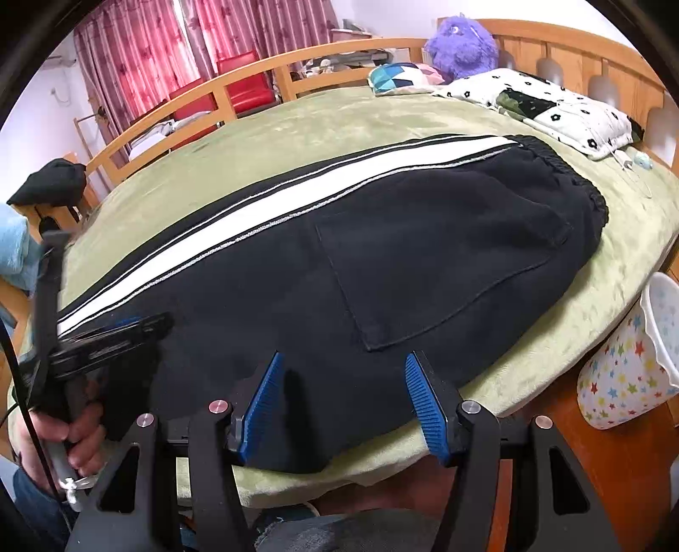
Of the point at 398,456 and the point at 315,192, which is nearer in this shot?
the point at 398,456

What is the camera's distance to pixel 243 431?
0.214 ft

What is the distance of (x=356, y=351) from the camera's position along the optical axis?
0.144m

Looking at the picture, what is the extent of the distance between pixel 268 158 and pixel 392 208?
395mm

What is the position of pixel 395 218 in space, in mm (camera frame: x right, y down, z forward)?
(41, -57, 202)

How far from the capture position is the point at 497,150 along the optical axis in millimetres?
217

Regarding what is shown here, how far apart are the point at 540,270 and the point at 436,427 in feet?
0.444

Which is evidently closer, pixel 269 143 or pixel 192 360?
pixel 192 360

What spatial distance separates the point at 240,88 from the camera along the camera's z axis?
1.576 meters

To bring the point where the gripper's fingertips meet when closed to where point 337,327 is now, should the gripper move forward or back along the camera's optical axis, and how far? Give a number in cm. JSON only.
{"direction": "forward", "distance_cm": 2.7}

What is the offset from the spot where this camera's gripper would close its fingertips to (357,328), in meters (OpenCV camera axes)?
(0.006, -0.014, 0.022)

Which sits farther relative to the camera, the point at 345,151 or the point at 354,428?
the point at 345,151

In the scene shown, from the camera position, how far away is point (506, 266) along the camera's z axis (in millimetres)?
147

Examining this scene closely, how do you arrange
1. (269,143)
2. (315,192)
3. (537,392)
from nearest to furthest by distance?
(537,392), (315,192), (269,143)

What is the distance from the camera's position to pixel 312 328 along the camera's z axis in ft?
0.527

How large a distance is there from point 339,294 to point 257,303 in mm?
64

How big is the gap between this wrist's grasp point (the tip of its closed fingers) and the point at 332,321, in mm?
36

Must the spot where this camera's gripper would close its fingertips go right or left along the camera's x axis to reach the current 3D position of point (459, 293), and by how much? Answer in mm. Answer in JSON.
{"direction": "right", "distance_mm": 67}

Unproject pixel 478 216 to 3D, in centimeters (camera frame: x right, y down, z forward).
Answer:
(10.2, -5.6, 17.7)

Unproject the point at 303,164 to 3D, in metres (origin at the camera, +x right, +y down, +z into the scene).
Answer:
(-0.072, -0.218, 0.416)

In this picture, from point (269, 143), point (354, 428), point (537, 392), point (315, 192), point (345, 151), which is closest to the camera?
point (354, 428)

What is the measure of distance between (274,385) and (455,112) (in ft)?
2.447

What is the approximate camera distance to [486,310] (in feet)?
0.453

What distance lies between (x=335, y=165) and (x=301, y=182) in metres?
0.042

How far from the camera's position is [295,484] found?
135mm

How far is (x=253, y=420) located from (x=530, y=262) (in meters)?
0.180

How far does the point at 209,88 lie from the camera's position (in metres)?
0.753
